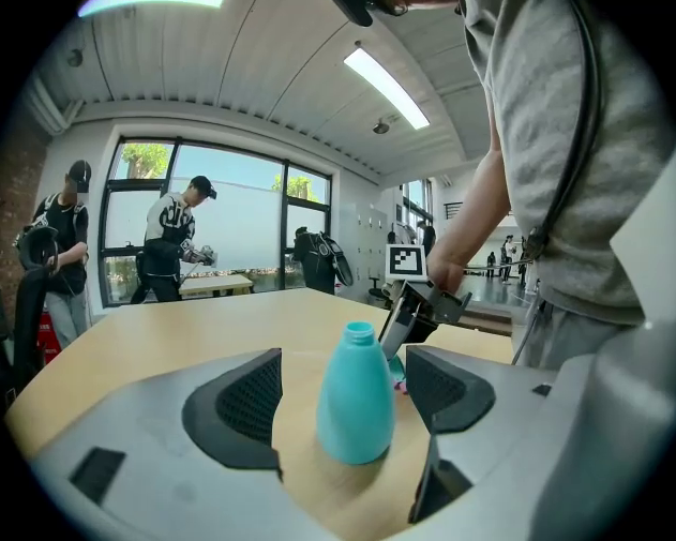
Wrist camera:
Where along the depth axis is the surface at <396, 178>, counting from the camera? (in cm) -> 344 centimetres.
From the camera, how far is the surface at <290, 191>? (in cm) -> 269 centimetres.
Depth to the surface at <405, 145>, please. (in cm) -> 242 centimetres.
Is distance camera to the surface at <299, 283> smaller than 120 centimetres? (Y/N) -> N.
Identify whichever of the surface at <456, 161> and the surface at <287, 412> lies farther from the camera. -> The surface at <456, 161>.
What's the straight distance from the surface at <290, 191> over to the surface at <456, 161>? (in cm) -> 320 centimetres.
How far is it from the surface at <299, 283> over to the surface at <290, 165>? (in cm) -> 220 centimetres.
